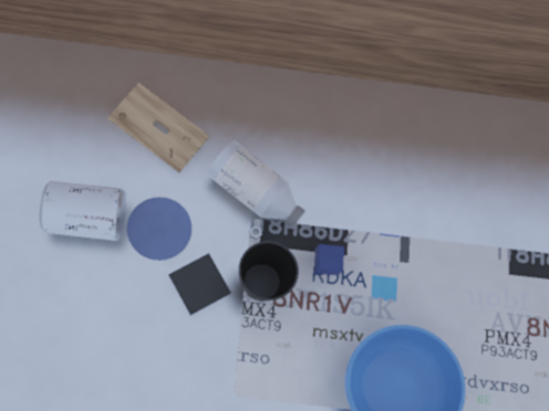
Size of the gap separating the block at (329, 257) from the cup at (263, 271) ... 4.4 centimetres
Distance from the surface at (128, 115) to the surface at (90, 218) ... 19.3 centimetres
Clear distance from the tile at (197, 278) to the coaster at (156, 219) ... 2.0 centimetres
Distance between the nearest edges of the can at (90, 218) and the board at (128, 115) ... 8.3 centimetres
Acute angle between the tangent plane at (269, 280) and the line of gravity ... 90 deg
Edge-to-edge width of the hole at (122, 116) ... 1.3 centimetres
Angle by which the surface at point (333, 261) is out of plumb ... 90 deg
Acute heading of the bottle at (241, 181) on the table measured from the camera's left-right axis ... 38 deg
